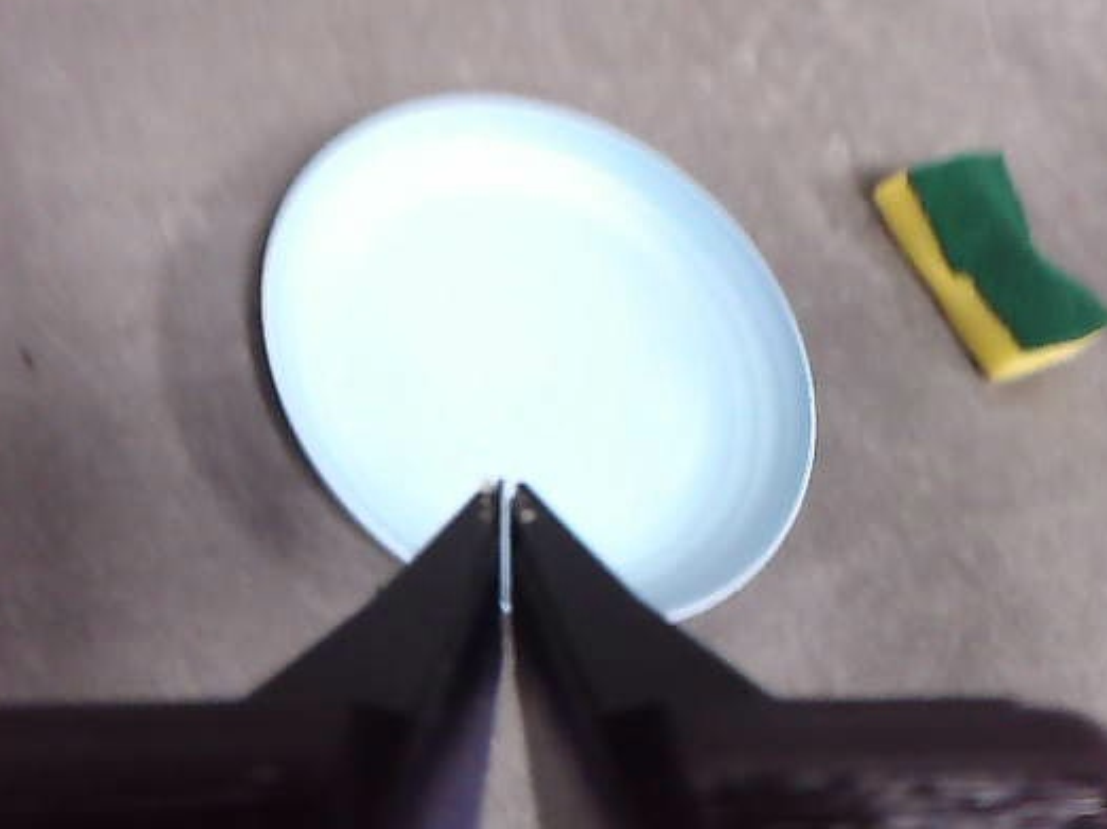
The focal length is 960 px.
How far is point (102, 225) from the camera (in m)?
0.309
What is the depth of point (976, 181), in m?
0.431
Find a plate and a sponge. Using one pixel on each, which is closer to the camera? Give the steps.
Plate: at (505, 297), depth ≈ 34.9 cm
Sponge: at (1021, 314), depth ≈ 41.5 cm
Comparison: 34.9 < 41.5
Closer: plate
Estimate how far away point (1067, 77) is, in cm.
60.4
